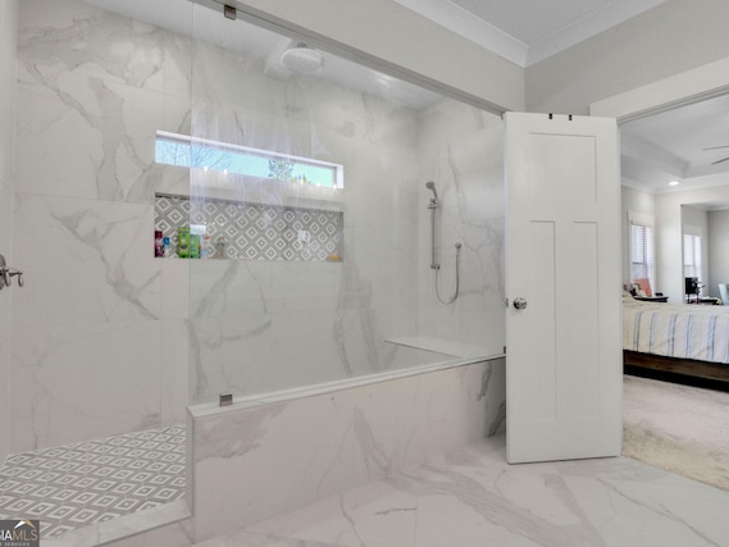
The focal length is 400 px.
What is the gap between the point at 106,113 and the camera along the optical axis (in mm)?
2480

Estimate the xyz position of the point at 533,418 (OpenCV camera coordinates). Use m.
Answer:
(0.96, 0.82, 2.26)

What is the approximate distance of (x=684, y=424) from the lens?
112 inches

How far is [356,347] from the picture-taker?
2.23m

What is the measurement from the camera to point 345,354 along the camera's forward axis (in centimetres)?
217

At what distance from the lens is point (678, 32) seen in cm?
212

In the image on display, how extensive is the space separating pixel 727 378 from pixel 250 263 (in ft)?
14.7

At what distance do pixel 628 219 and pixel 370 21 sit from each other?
6.37m

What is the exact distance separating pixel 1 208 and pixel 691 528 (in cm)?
349

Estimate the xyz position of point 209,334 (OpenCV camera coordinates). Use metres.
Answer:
(-0.67, 0.27, 1.74)

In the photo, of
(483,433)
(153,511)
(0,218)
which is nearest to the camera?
(153,511)

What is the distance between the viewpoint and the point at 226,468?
1609 mm

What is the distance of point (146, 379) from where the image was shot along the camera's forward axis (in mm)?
2580

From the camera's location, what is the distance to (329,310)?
2.19m

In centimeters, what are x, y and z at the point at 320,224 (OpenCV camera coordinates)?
(-24, -26, 217)

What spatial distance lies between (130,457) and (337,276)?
1.51 m

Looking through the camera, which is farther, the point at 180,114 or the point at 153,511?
the point at 180,114

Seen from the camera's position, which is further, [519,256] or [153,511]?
[519,256]

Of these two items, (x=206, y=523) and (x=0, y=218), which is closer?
(x=206, y=523)

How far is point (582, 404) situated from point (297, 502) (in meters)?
1.66

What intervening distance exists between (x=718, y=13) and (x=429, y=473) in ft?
9.07

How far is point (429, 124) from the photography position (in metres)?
2.67

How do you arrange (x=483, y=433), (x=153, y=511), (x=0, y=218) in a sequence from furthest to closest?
(x=483, y=433) → (x=0, y=218) → (x=153, y=511)
